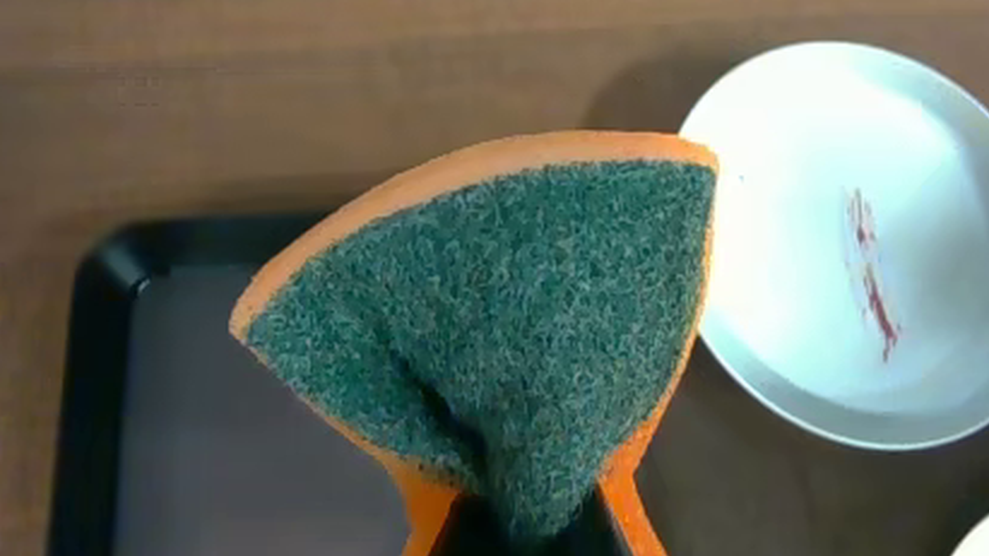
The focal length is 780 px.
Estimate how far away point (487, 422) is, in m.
0.083
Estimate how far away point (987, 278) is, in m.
0.366
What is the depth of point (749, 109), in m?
0.370
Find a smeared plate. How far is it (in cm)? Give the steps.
Location: (886, 246)
Endpoints: (854, 43), (897, 448)
Apparent size = √((897 - 854)² + (448 - 43)²) = 407 px
Real size ≈ 19.0 cm
Depth = focal length × real size / apparent size = 780 × 19.0 / 407 = 36.4 cm
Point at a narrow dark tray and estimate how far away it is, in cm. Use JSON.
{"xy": [224, 513], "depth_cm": 29.3}
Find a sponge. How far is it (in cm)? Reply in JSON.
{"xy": [475, 314], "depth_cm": 8.0}
